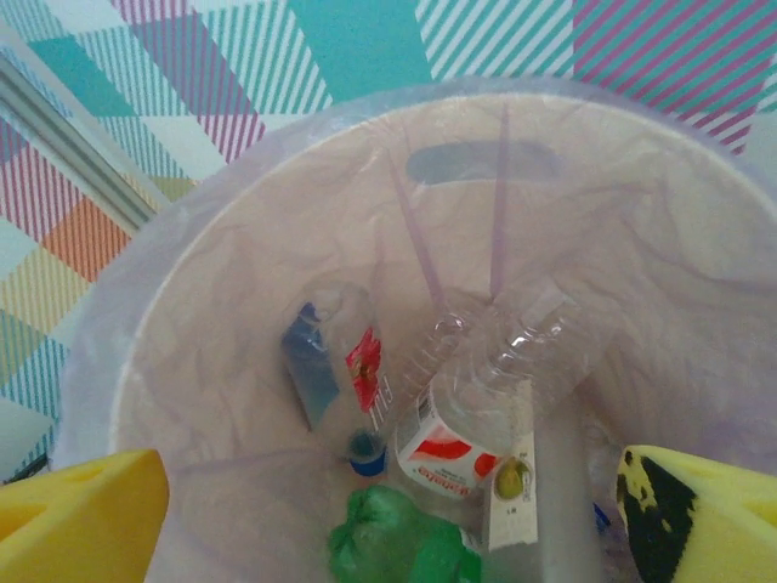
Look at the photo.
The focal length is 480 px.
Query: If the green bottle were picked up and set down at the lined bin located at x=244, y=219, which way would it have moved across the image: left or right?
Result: left
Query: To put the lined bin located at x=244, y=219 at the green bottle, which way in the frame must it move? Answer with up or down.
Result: down
